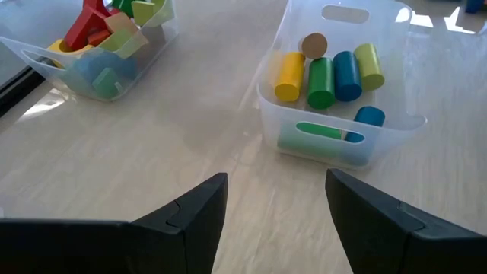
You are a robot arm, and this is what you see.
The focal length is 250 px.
A straight line from the yellow cylinder seen at <290, 79> to the green cylinder seen at <320, 81> would be 3.4 cm long.
In reality, the yellow cylinder seen at <290, 79> is 2.8 cm wide.
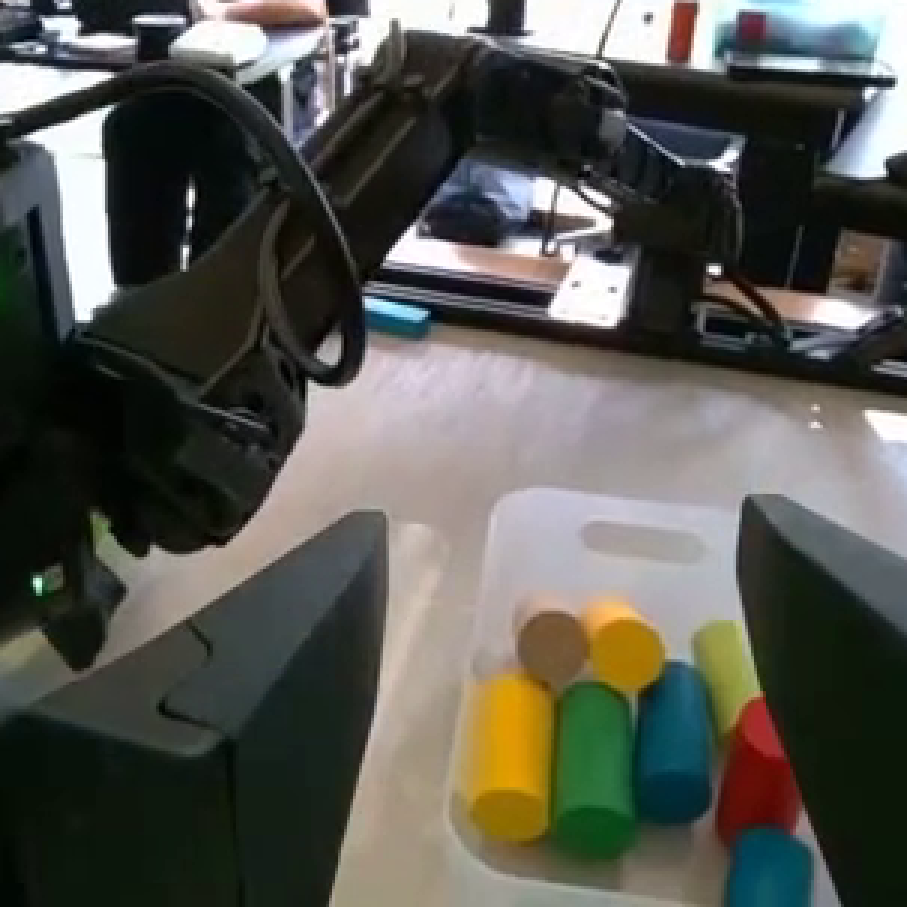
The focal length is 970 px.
A straight line from the yellow cylinder seen at <513, 722> to the red block seen at <761, 803> would be 9.4 cm long.
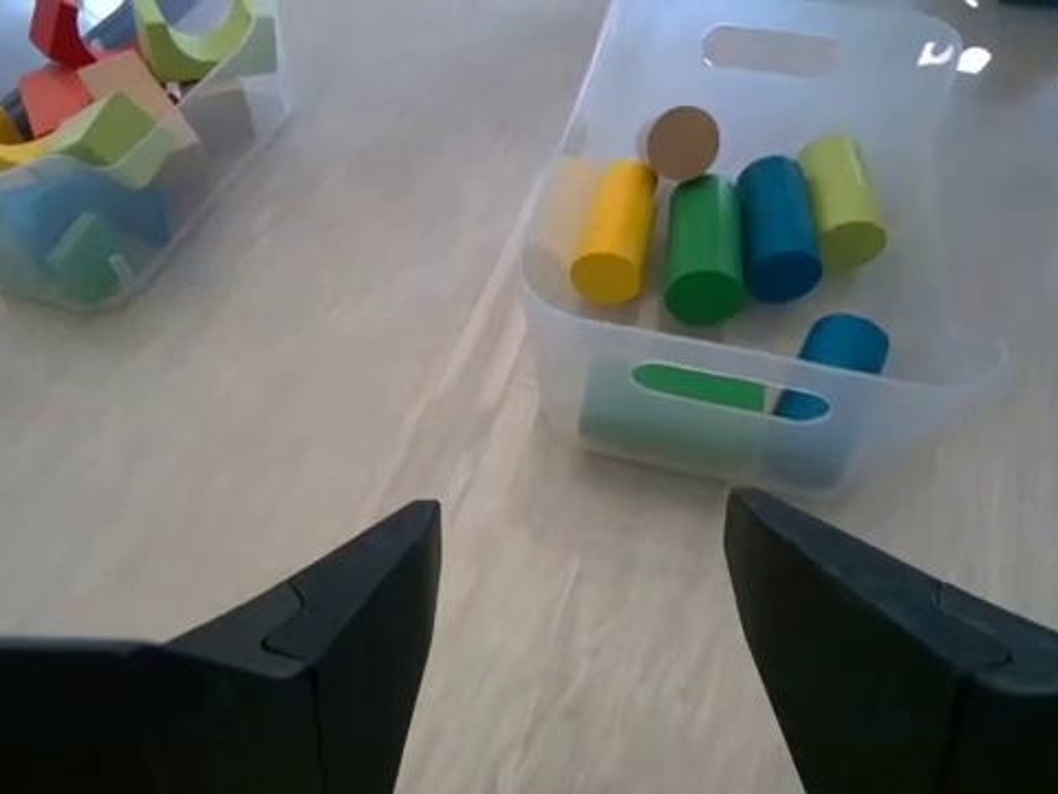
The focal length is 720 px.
A straight line from the yellow cylinder seen at <607, 265> to the green cylinder seen at <704, 296> would be 4.0 cm long.
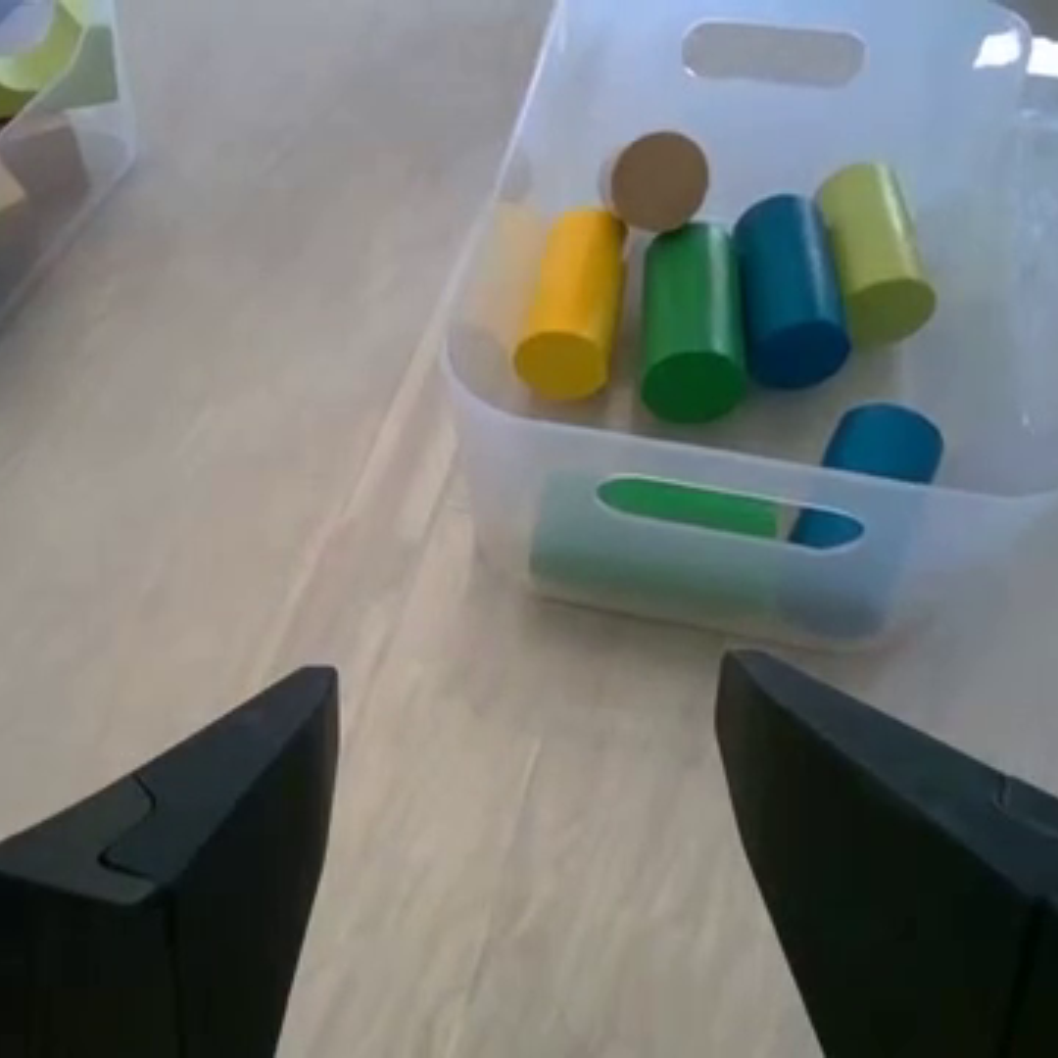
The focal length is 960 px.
A straight line from the yellow cylinder seen at <565, 342> to the green cylinder seen at <689, 274> would be 4.5 cm long.
